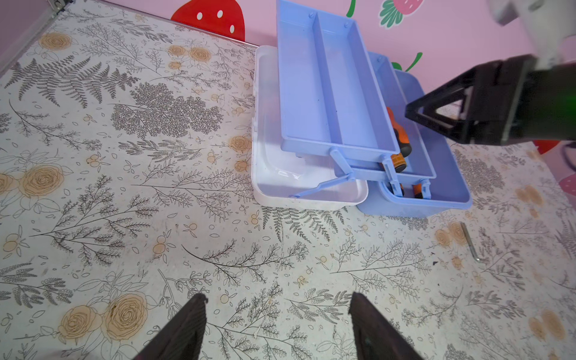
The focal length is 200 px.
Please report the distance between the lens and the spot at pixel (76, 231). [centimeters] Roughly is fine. Roughly 23 cm.
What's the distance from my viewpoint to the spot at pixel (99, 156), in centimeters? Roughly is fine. Roughly 27 cm.
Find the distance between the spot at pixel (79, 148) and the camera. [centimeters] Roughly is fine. Roughly 26 cm.
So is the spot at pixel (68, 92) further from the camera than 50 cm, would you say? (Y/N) N.
